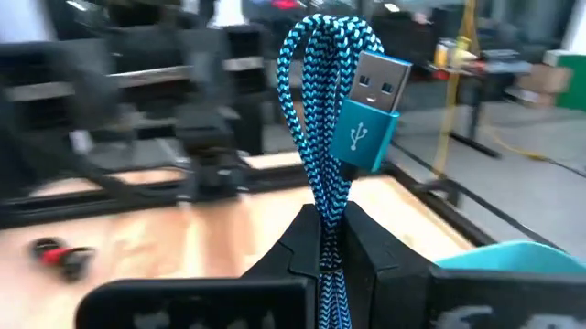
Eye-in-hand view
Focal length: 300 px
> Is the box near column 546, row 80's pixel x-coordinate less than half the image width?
no
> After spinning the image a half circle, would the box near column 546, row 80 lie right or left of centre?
left
